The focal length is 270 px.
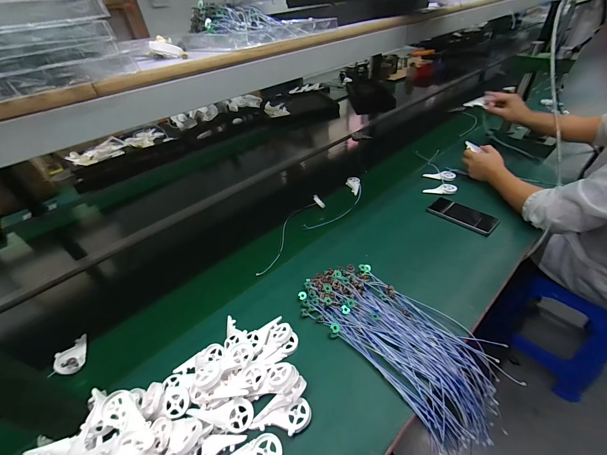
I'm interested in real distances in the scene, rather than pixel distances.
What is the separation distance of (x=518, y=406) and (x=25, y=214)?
2.021m

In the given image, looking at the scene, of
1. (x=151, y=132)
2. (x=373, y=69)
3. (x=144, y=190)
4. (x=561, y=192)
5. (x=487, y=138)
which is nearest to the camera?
(x=561, y=192)

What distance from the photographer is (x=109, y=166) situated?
111.9cm

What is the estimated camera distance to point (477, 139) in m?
1.075

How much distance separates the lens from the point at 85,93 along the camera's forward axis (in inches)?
12.19

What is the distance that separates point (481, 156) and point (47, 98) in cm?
96.9

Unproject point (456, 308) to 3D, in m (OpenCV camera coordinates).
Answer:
(0.328, 0.174, 0.587)

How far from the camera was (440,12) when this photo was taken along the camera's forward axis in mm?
670

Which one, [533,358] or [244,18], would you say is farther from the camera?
[533,358]

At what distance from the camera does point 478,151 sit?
849 mm

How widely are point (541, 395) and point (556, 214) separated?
0.866 meters

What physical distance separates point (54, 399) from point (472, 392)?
654mm

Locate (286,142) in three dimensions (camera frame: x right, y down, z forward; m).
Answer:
(-0.140, -0.705, 2.256)

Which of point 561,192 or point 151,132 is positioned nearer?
point 561,192

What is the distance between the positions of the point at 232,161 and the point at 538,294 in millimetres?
1496

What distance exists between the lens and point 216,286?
26.91 inches

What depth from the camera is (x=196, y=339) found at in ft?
1.858

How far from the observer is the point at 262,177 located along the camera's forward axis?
1.079 m

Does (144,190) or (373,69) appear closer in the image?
(144,190)

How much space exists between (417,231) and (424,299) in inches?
7.05

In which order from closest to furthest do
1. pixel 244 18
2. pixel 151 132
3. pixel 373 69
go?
1. pixel 244 18
2. pixel 151 132
3. pixel 373 69

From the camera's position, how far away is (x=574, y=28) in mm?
742

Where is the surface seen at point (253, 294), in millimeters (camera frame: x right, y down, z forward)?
(-112, 149, 611)
